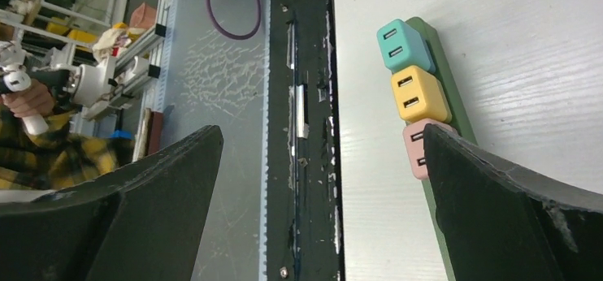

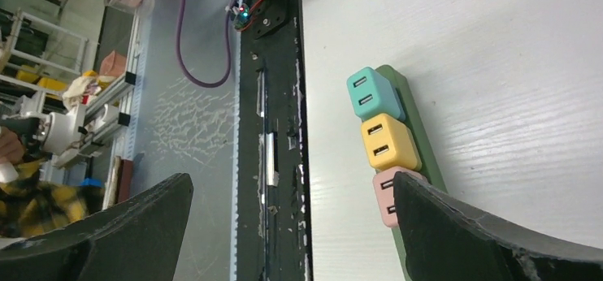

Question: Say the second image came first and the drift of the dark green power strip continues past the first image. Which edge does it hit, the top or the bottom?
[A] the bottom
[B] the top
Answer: [B]

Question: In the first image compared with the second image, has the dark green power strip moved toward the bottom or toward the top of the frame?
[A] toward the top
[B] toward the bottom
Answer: [A]

